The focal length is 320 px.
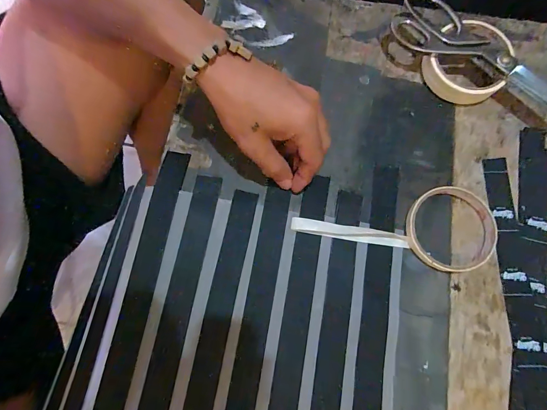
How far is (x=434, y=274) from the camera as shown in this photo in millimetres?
314

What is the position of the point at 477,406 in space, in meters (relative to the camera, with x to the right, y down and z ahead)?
(0.182, 0.179, 0.286)

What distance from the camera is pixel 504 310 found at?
0.30 m

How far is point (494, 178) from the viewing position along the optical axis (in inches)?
13.20

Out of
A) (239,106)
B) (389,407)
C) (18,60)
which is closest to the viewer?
(239,106)

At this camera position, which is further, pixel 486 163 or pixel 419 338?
pixel 486 163

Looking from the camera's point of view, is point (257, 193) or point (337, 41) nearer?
point (257, 193)

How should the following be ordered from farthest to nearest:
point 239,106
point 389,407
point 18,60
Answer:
1. point 18,60
2. point 389,407
3. point 239,106

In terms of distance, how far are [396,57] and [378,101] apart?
0.215 ft

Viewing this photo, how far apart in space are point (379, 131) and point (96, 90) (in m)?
0.32

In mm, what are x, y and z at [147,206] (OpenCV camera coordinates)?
(-127, 1, 332)

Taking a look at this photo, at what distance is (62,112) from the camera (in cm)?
37.4

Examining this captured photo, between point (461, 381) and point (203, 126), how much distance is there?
351mm

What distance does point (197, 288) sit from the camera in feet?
1.07

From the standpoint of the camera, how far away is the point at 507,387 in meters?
0.29

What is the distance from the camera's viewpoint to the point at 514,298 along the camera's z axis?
30.5cm

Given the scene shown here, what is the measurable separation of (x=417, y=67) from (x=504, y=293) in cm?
25.9

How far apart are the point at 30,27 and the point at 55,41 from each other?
0.02 meters

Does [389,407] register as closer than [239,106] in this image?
No

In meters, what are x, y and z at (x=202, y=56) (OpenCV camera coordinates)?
(-0.053, -0.113, 0.244)

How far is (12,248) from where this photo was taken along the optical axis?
29.8cm

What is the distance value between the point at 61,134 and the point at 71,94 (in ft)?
0.17

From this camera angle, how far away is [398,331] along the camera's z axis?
11.94 inches
